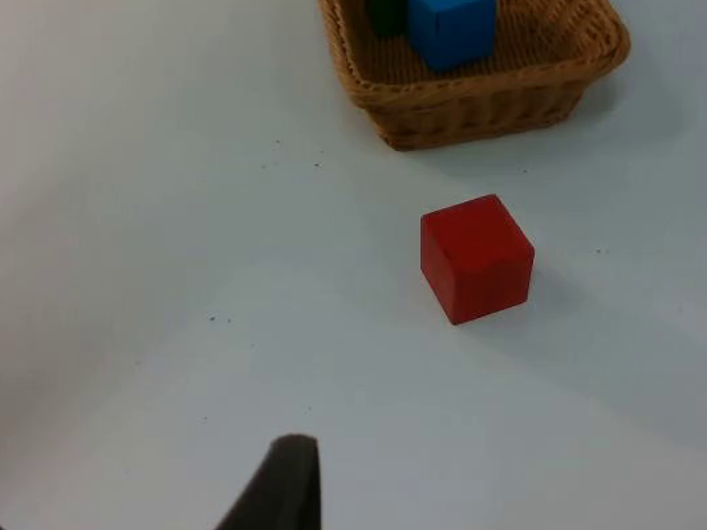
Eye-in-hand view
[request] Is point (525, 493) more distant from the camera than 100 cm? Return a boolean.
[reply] False
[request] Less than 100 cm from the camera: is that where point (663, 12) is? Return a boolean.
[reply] True
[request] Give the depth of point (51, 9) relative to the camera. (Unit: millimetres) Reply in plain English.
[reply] Point (51, 9) is at a depth of 727 mm.
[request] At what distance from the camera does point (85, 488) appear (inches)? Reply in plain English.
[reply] The z-distance from the camera to point (85, 488) is 16.7 in.
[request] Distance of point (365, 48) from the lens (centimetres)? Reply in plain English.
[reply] The distance from the camera to point (365, 48) is 64.8 cm.
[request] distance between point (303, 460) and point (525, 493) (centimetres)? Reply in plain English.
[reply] Going straight from point (303, 460) to point (525, 493) covers 32.9 cm.
